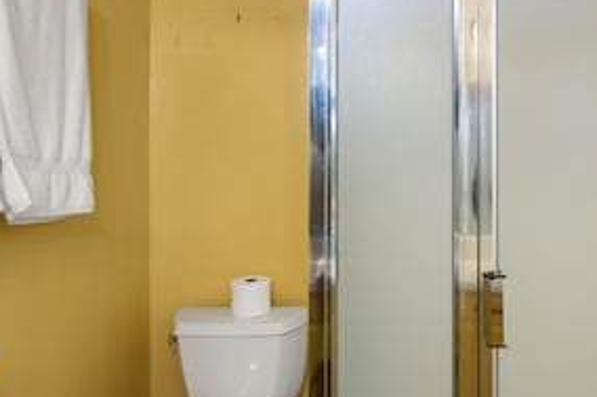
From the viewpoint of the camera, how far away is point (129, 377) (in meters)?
2.14

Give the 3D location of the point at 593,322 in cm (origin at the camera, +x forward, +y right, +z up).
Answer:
(95, 58, -24)

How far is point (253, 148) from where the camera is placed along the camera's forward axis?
7.20 ft

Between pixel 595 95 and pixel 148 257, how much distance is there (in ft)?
6.00

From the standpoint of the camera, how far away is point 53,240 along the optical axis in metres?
1.68

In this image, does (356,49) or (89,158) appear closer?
(356,49)

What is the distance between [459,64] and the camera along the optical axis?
3.15 ft

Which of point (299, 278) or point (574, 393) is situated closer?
point (574, 393)

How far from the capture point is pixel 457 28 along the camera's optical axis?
0.96 m

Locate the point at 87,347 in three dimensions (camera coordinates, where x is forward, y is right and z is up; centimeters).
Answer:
(186, -66, -48)

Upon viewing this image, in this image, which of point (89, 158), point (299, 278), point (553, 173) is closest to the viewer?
point (553, 173)

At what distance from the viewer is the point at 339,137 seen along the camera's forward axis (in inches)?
40.1

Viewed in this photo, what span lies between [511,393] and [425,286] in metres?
0.27

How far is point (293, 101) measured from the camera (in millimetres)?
2151

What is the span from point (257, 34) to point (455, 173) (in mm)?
1424

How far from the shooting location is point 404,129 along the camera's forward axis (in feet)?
3.26

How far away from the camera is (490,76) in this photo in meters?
0.95

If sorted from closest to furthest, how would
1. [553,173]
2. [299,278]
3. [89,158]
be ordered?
[553,173] < [89,158] < [299,278]

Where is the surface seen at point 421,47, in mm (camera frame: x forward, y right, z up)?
(984, 245, 294)

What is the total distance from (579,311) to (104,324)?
1.57 meters

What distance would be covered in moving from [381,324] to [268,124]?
131 centimetres

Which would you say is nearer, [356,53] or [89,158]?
[356,53]

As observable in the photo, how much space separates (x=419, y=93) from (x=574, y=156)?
32 centimetres
